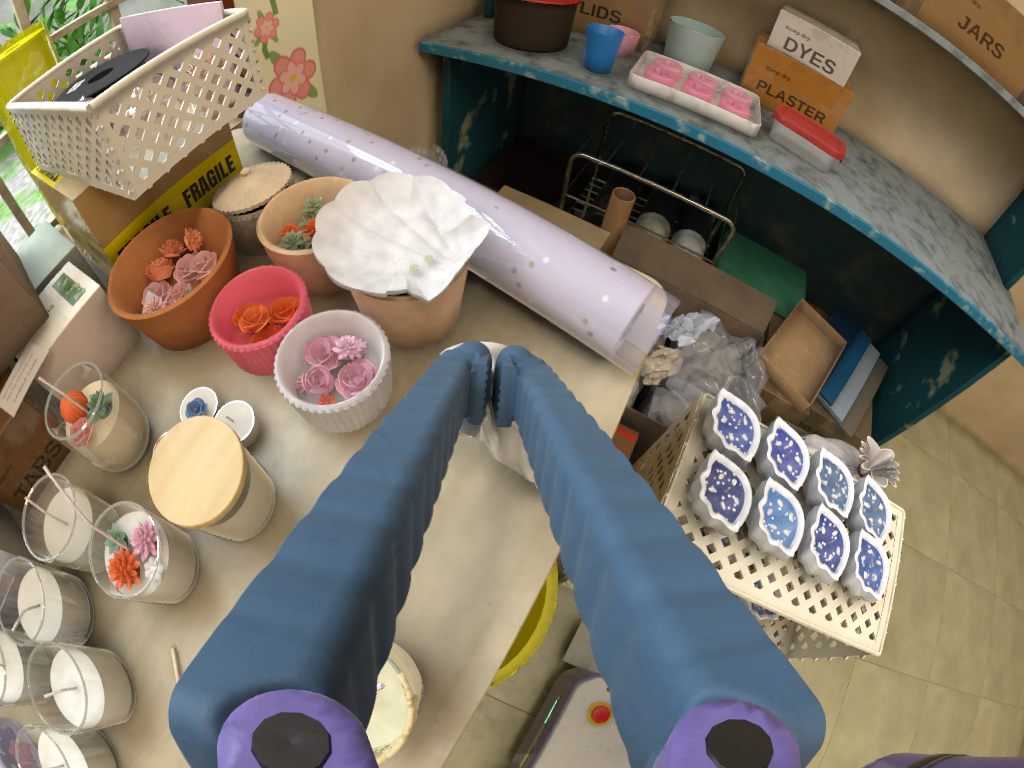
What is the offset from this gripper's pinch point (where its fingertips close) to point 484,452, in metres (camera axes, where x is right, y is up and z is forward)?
(-0.008, -0.054, 0.057)

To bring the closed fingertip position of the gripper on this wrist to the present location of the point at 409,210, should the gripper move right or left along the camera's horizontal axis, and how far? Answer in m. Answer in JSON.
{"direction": "left", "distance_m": 0.072}

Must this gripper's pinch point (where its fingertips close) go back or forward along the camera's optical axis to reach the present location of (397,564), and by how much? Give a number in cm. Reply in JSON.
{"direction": "back", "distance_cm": 20.2}

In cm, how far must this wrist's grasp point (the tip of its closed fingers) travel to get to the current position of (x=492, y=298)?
15.3

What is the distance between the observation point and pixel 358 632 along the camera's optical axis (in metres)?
0.067

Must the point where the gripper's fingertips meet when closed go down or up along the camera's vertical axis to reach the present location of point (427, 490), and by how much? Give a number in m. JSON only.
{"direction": "down", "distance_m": 0.034}

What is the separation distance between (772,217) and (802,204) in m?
0.113

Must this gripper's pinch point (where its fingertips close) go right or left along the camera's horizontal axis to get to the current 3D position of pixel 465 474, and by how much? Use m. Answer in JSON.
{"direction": "left", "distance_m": 0.022}

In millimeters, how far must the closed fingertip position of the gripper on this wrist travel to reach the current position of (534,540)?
122

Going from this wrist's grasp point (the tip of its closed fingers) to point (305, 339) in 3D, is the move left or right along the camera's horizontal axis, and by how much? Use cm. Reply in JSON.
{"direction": "left", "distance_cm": 15.3}

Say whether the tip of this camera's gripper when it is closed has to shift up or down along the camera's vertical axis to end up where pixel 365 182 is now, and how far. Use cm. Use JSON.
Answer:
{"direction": "up", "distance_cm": 16.8}

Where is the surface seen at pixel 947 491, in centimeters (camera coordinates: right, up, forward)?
(165.2, -40.8, 121.0)

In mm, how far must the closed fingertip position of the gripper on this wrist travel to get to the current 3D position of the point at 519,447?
49

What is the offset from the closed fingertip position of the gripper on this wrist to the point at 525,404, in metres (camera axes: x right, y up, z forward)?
(0.020, -0.012, -0.063)

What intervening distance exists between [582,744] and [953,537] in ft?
5.171

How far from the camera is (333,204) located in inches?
13.59

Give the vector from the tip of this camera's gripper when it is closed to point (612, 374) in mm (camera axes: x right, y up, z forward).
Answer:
(101, 7, 104)

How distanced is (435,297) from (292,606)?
273 mm

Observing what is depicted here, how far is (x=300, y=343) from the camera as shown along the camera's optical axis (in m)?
0.349

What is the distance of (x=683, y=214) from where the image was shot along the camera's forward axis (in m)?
1.253
